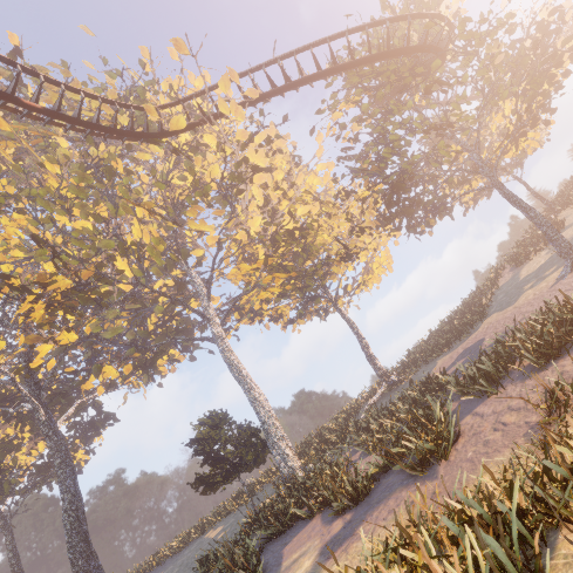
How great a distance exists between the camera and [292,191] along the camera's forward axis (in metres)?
29.7

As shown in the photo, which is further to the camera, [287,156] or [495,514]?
[287,156]

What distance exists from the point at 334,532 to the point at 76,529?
20.0 m

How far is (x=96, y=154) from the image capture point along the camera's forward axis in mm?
26636

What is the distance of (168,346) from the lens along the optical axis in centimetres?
3421

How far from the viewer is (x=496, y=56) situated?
17.7 meters

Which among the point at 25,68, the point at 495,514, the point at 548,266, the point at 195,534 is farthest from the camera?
the point at 195,534

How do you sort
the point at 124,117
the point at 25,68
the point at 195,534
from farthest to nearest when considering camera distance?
the point at 195,534
the point at 124,117
the point at 25,68

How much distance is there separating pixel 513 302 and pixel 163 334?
2769 cm

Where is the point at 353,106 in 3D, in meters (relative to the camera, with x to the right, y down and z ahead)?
(4.09, -10.87, 22.34)

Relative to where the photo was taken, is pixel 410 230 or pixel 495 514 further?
pixel 410 230

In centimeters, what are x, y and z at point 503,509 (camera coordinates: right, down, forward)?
(312, 320, 515)

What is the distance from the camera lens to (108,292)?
25747mm

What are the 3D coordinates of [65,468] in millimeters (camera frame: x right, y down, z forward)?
(-13921, 11520, 24978)

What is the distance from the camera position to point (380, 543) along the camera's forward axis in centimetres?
726

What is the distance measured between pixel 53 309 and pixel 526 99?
28.9m

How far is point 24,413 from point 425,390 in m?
34.5

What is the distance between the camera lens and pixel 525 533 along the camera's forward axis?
4.89 metres

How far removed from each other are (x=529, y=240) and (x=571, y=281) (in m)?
17.3

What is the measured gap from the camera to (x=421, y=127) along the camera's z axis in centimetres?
1945

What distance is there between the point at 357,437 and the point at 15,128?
28905 millimetres

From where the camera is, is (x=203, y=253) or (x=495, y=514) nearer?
(x=495, y=514)

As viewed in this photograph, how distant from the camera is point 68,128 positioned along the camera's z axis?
63.4 ft
